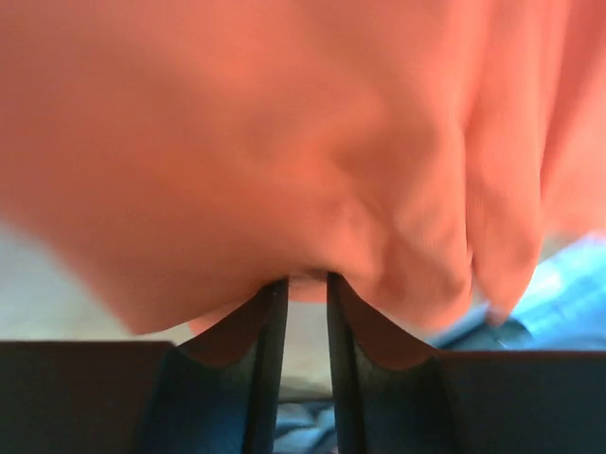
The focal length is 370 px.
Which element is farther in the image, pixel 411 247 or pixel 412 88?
pixel 411 247

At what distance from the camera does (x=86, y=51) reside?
0.244ft

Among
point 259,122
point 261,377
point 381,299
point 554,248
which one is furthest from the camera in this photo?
point 554,248

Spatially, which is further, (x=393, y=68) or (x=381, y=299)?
(x=381, y=299)

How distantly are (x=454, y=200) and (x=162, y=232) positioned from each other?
104 millimetres

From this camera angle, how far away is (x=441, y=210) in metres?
0.138

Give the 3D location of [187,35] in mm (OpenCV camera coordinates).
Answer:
(-26, -41, 77)

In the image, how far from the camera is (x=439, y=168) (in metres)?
0.127

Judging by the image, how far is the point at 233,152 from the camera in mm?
101

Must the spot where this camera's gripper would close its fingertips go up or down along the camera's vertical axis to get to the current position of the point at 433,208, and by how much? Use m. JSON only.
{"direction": "up", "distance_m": 0.028}

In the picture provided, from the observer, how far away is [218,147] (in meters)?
0.098

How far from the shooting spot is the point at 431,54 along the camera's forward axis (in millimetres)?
99

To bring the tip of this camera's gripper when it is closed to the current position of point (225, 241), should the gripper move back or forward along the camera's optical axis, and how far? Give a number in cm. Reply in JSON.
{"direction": "back", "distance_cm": 2.9}

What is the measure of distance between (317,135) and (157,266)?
0.066 metres

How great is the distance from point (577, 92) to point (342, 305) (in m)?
0.118

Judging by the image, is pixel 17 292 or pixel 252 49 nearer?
pixel 252 49

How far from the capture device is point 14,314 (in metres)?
0.117

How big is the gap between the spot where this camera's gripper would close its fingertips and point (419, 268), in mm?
50

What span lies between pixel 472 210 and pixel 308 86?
3.71 inches

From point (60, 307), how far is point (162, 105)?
0.080 metres

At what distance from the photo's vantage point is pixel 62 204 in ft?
0.311

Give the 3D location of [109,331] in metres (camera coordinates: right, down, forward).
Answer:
(-0.075, 0.038, 0.137)

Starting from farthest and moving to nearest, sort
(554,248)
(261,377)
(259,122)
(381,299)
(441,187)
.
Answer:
1. (554,248)
2. (381,299)
3. (441,187)
4. (259,122)
5. (261,377)

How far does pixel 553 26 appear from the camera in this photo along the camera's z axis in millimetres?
111

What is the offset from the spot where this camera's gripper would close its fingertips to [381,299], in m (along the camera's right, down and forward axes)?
(0.035, 0.012, 0.025)

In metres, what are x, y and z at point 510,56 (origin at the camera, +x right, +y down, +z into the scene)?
(0.062, -0.054, 0.113)

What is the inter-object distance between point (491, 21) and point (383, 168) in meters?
0.050
